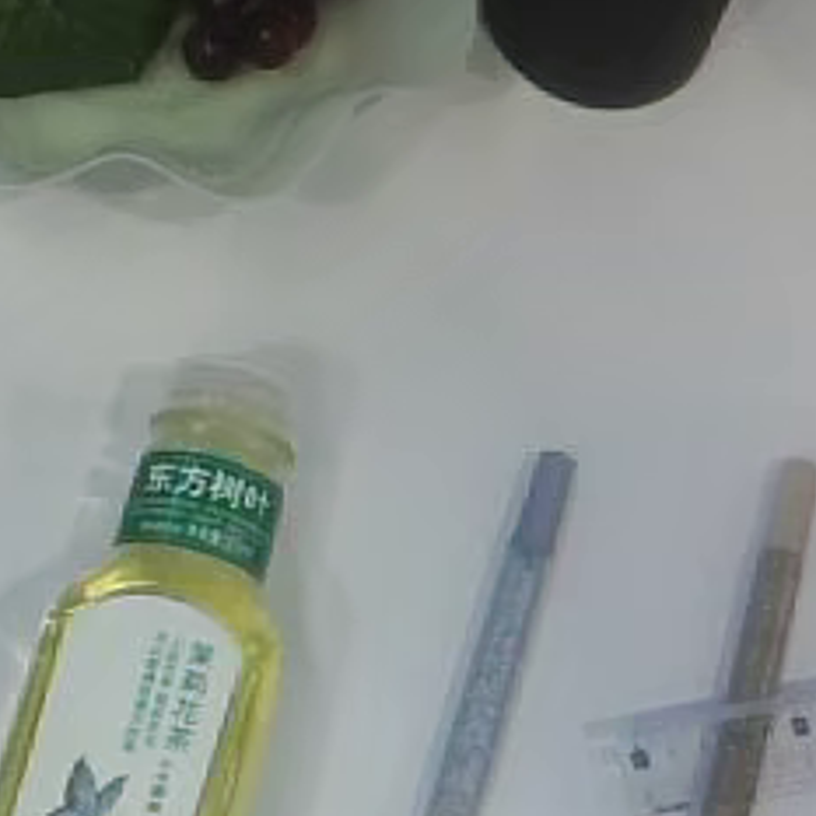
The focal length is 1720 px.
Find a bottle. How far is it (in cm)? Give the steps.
Location: (138, 740)
Opposite edges: (15, 720), (249, 793)
Size in pixels = √((249 - 15)² + (793 - 720)²) = 245 px
True size ≈ 5.9 cm
Depth = focal length × true size / size in pixels = 1720 × 5.9 / 245 = 41.4 cm
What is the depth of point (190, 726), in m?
0.421
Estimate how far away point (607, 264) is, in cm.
55.6
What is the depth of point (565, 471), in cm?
51.9
